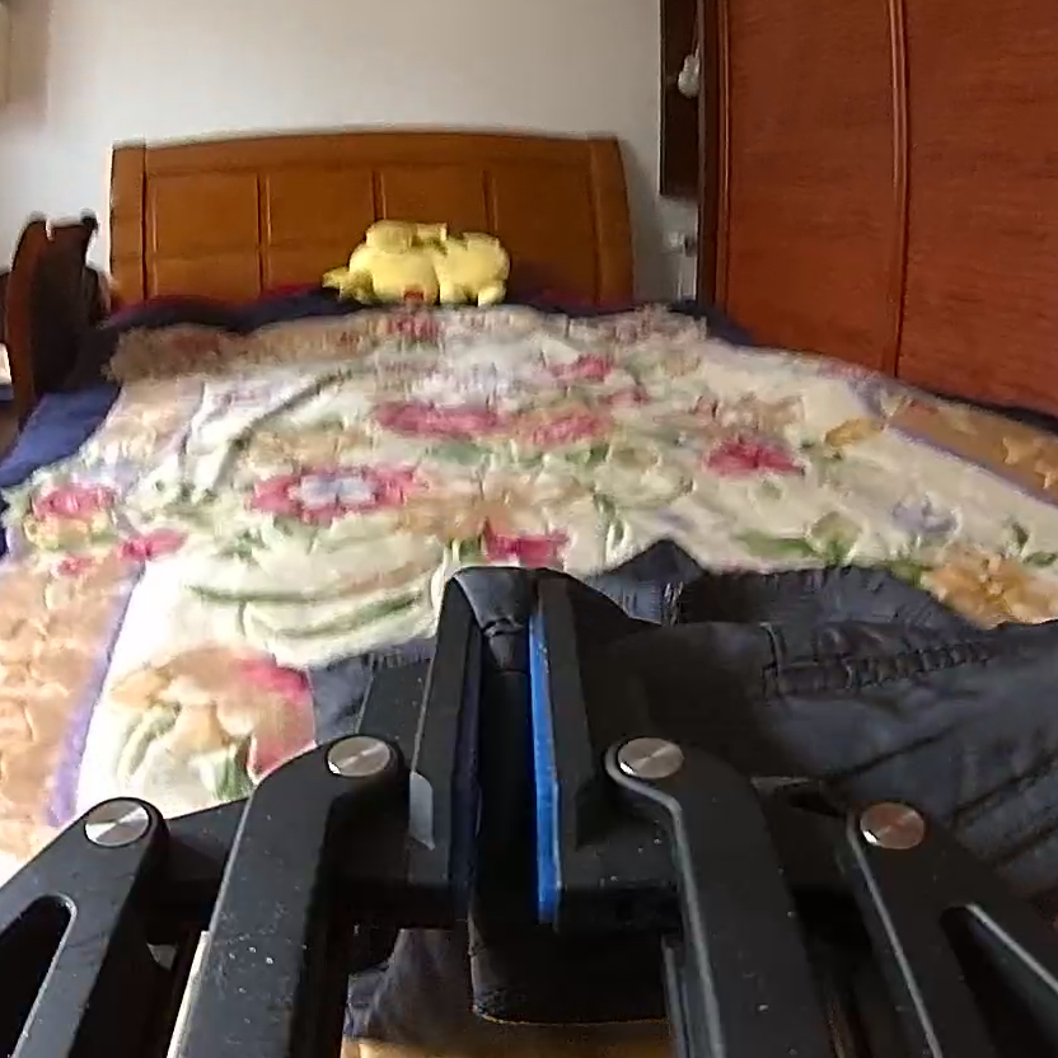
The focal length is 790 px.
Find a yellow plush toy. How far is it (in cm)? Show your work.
Pixel: (402, 261)
Opposite edges: (350, 260), (508, 264)
Size in the image = √((508 − 350)² + (264 − 260)²) = 158 px
Actual size ≈ 39.2 cm
Depth = focal length × actual size ÷ size in the image = 790 × 39.2 ÷ 158 = 196.0 cm
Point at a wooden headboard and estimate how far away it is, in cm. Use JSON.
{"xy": [211, 215], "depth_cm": 189.7}
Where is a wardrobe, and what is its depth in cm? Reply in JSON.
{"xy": [982, 112], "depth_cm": 111.8}
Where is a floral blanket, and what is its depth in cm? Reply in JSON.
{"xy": [275, 502], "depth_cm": 85.0}
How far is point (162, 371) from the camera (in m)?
1.445
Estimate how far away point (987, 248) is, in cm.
117.3
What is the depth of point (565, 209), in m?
2.213
